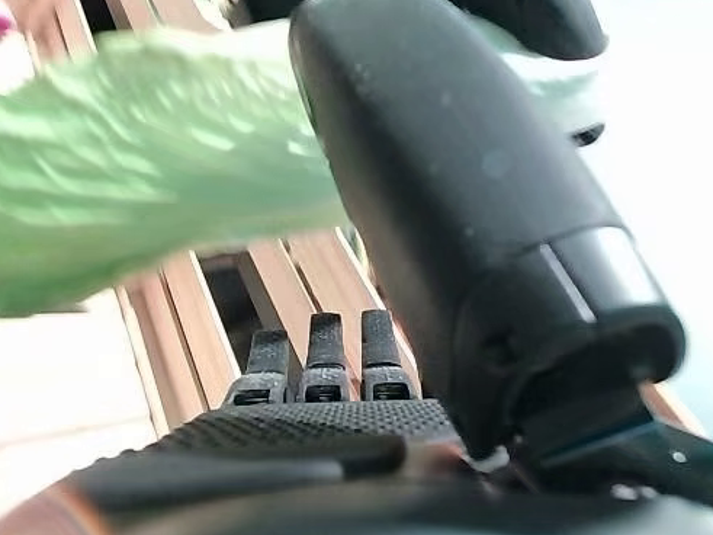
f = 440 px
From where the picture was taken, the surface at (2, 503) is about 10.3 inches away.
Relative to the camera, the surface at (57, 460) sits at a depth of 11.5 inches.
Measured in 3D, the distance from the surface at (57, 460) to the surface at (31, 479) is 0.7 inches.
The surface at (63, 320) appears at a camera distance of 14.0 inches.
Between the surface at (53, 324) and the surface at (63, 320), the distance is 0.3 inches.
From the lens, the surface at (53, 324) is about 13.7 inches away.
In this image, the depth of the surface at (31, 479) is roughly 10.9 inches.
